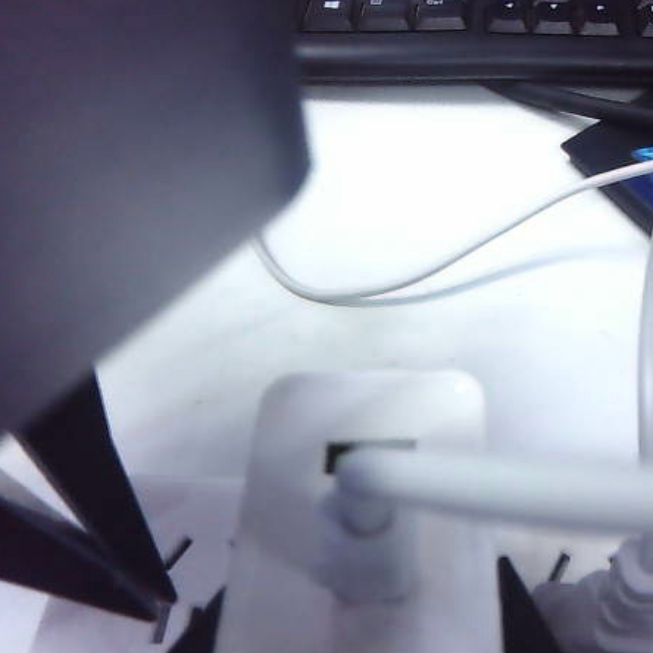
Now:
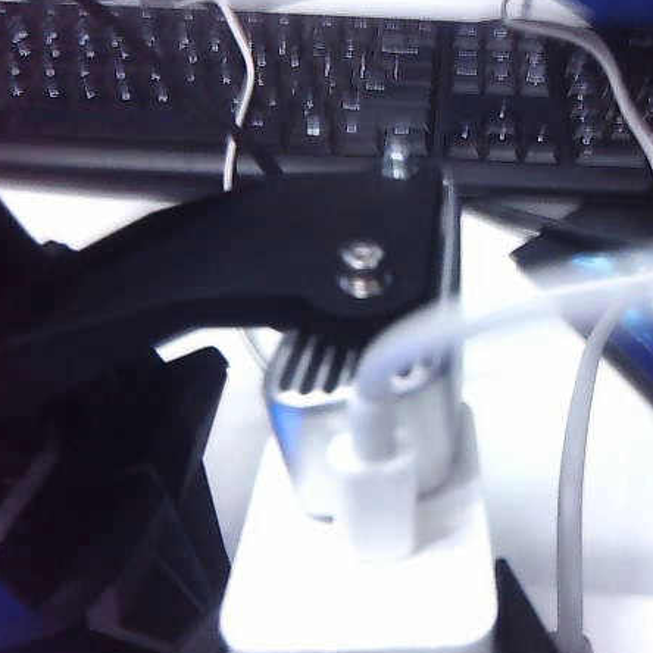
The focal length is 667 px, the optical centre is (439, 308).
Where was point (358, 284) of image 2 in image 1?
moved
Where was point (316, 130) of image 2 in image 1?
[335, 2]
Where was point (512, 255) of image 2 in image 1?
[563, 146]
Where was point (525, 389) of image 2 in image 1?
[582, 297]
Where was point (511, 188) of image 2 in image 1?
[564, 68]
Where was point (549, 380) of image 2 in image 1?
[610, 287]
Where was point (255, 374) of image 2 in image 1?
[268, 280]
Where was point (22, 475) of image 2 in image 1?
moved
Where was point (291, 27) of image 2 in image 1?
out of view
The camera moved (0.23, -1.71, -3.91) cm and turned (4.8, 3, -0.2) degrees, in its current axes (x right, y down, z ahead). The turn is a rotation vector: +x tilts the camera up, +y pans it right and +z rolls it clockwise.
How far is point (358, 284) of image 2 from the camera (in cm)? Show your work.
Match in image 1: it moved, so can't triangulate
Depth by eye ≈ 8.7 cm
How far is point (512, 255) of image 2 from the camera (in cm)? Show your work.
Match in image 1: (563, 146)
Lens distortion: small
Without the rotation = (563, 146) rotated by (-4.8, -3, 0.2) degrees = (526, 206)
Shift in y = 206 - 255 = -49 px
Pixels from centre = 206 - 308 = -102 px
Depth = (focal length × move down - pixels from centre × move ahead) / shift = (667 × (-1.71) - (-102) × (-3.91)) / (-49) = (-1140.57 - 398.82) / (-49) = -1539.39 / (-49) = 31.4 cm
